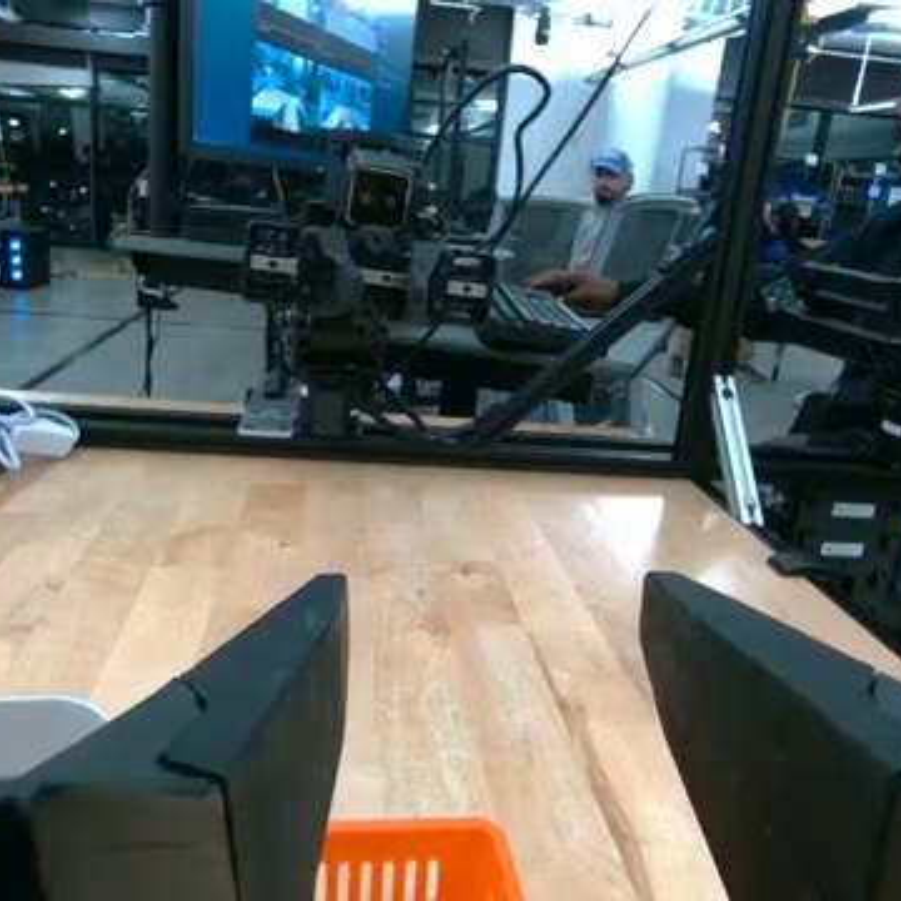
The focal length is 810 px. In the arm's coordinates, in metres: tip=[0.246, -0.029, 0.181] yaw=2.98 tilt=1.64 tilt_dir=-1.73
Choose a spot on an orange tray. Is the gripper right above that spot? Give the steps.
Orange tray: pixel (411, 862)
Spot straight below the gripper: below the image
Offset right in the image ≈ 0.001 m
Offset up in the image ≈ 0.126 m
Image right, in the arm's axes = (cos(yaw), sin(yaw)) = (cos(2.98), sin(2.98)) = (-0.987, 0.161)
Image up, in the arm's axes = (-sin(yaw), cos(yaw)) = (-0.161, -0.987)
Move = offset right × image right + offset up × image up = 0.001 × (-0.987, 0.161) + 0.126 × (-0.161, -0.987) = (-0.021, -0.124) m
New position = tip + move = (0.246, -0.029) + (-0.021, -0.124) = (0.225, -0.153) m
Length of the move = √((-0.021)² + (-0.124)²) = 0.126 m
Lined up (within 0.02 m)? 0.126 ≥ 0.02, so no
